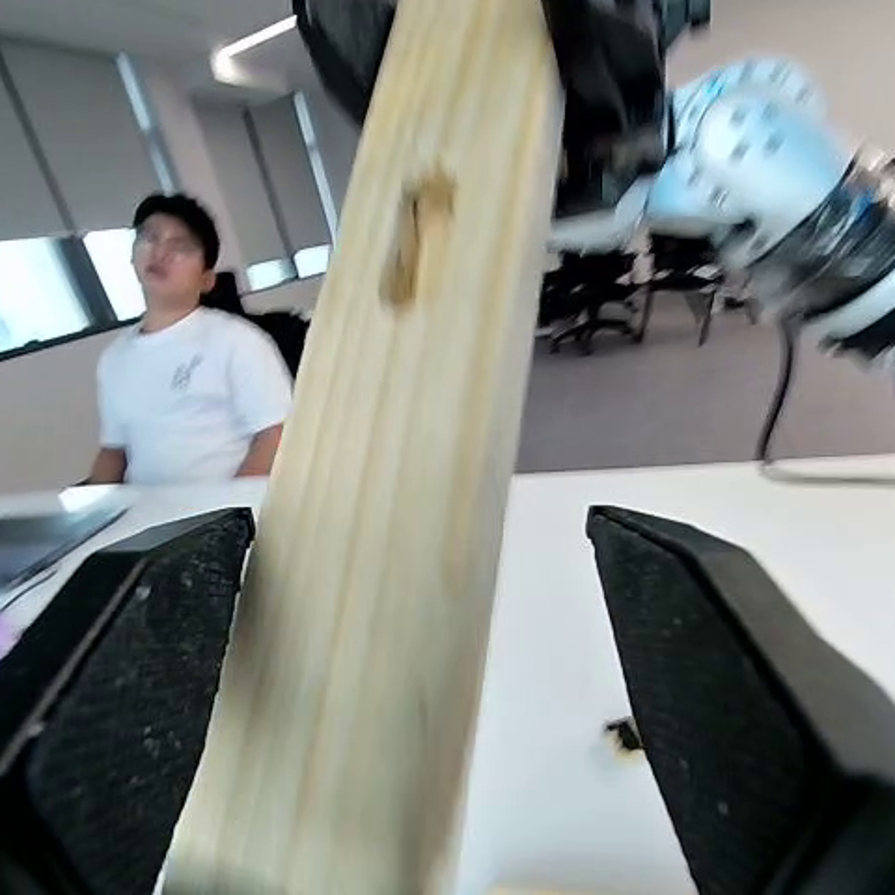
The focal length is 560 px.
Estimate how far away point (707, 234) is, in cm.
24.0
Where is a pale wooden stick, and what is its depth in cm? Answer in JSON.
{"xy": [330, 782], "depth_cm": 8.2}
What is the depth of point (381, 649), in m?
0.086
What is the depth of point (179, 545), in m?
0.074
